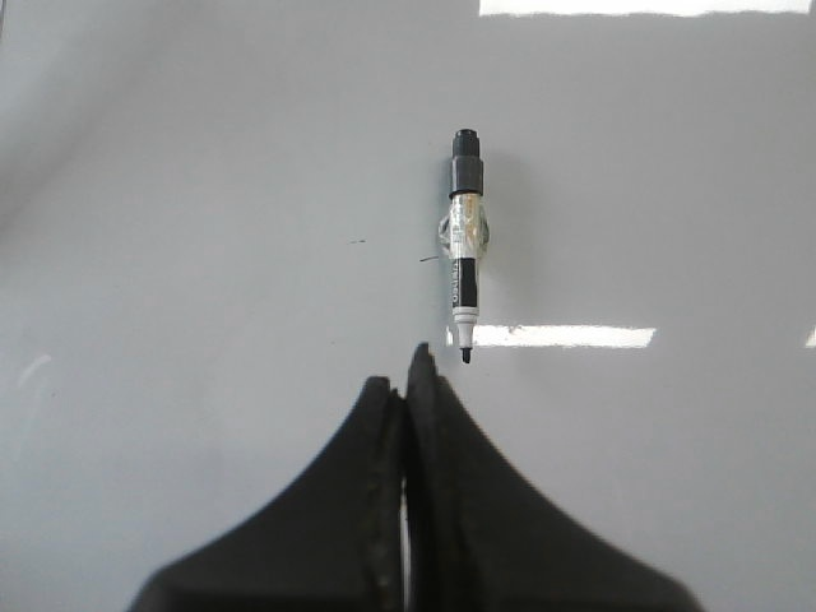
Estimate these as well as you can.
1. Please say distance from gripper finger tip until the marker. Roughly is fine.
about 241mm
